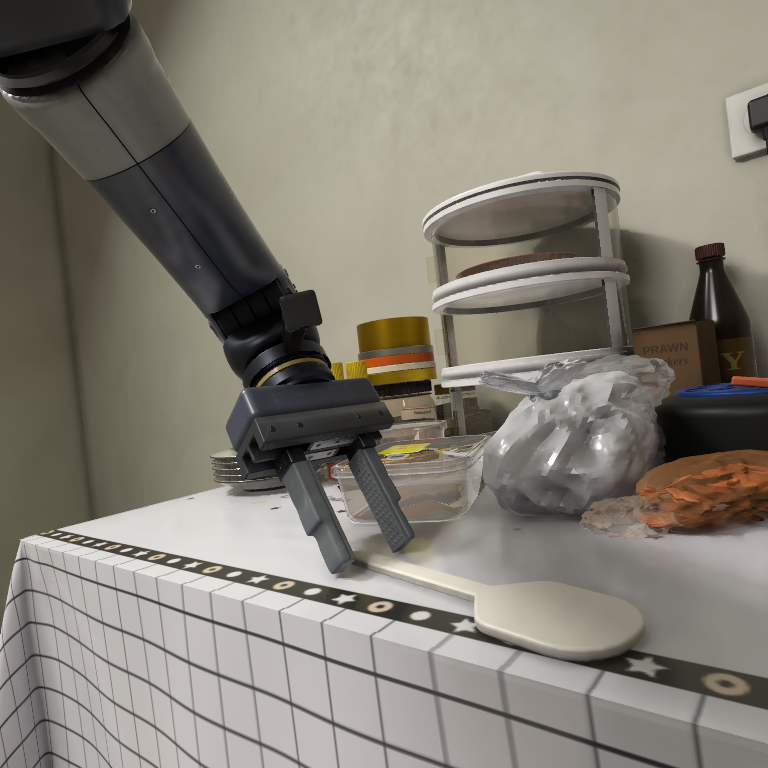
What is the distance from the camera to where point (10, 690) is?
1.741 ft

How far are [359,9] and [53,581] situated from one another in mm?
1172

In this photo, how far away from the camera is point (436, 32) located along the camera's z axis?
1.007 meters

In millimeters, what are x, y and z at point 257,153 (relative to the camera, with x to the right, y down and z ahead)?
(-319, -580, 1349)

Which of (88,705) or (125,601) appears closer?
(125,601)

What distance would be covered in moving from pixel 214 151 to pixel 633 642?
1.551m

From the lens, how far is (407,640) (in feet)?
0.802

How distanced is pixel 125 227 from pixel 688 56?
1660 millimetres

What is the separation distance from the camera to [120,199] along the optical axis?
0.305 metres

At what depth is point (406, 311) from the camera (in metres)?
1.096

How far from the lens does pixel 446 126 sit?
1.008 metres

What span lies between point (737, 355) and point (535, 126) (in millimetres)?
495

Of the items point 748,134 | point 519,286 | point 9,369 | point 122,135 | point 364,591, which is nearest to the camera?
point 122,135

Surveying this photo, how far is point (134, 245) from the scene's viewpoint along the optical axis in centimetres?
176.5

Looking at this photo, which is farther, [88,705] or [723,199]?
[723,199]

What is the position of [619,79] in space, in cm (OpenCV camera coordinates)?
(35.9, -46.4, 81.6)

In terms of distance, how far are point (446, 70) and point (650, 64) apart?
14.39 inches

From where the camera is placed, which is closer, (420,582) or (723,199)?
(420,582)

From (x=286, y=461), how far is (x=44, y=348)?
2.082 m

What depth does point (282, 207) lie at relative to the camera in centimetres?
130.6

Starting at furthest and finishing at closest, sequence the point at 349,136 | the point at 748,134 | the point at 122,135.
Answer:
the point at 349,136 > the point at 748,134 > the point at 122,135

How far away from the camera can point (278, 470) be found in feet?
1.220

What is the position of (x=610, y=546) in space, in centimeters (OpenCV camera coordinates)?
(14.3, 10.2, 33.8)
